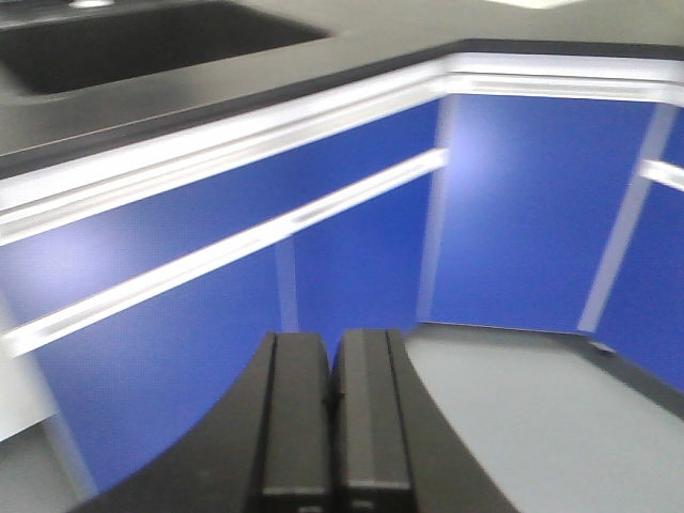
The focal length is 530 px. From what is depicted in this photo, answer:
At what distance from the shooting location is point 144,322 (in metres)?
0.711

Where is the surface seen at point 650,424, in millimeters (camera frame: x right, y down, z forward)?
(668, 398, 1127)

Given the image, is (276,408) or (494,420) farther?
(494,420)

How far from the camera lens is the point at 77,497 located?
3.186 feet

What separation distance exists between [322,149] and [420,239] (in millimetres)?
409

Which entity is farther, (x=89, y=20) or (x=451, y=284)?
(x=451, y=284)

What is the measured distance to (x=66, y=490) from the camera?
3.185ft

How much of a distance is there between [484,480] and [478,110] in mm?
973

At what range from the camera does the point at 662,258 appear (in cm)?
105.6

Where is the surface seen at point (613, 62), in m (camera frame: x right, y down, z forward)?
(0.486, -0.302, 0.925)

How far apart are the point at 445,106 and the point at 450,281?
1.445ft

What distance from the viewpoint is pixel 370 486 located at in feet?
0.240

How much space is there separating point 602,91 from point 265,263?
67.3 centimetres

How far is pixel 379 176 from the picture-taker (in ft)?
2.999

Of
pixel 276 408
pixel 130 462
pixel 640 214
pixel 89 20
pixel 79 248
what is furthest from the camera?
pixel 640 214

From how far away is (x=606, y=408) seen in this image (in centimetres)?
115.7

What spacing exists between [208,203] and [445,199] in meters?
0.561

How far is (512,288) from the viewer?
1.230 metres

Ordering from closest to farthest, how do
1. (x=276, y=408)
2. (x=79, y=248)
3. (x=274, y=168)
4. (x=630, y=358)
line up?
(x=276, y=408) → (x=79, y=248) → (x=274, y=168) → (x=630, y=358)

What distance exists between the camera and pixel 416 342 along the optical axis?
132.0cm

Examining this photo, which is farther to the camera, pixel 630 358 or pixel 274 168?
pixel 630 358

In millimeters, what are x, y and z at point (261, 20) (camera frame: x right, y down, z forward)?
(-134, -400, 983)

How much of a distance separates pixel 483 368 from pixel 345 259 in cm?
51.6
